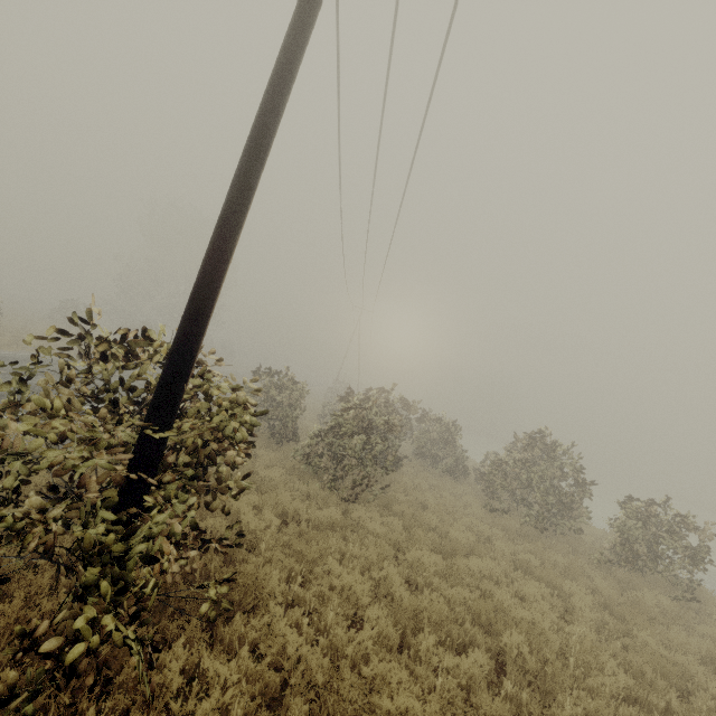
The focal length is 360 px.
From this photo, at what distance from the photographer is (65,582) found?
15.2 feet

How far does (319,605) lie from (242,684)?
1.70 metres

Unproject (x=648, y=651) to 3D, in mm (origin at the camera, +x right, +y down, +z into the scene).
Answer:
(5398, 5460, 6656)

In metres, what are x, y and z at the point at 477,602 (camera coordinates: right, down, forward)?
(2.11, 4.33, 6.34)

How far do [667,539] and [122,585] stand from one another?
44.6 ft

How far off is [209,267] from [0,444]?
2.35 metres

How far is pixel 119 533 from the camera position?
3.27m

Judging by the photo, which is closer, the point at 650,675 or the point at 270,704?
the point at 270,704

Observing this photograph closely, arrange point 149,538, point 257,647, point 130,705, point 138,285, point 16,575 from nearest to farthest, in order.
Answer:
point 149,538 < point 130,705 < point 16,575 < point 257,647 < point 138,285

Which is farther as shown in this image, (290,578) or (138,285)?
(138,285)

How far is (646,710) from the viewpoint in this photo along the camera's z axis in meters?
5.55

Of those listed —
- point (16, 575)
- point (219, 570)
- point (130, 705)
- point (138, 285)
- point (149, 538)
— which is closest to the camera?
point (149, 538)

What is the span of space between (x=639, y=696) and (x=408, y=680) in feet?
13.8

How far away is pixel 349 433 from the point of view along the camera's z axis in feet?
35.1

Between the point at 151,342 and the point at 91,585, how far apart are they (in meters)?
2.40

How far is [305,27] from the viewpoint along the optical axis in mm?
3771

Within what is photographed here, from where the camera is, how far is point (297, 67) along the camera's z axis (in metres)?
3.80

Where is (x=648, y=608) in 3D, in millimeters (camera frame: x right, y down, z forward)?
(6773, 5833, 8352)

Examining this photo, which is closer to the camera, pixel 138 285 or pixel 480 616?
pixel 480 616

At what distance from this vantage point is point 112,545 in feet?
9.68

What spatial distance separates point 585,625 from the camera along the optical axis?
6996 mm

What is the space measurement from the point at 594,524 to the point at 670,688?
50.2 ft

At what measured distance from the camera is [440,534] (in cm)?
1020
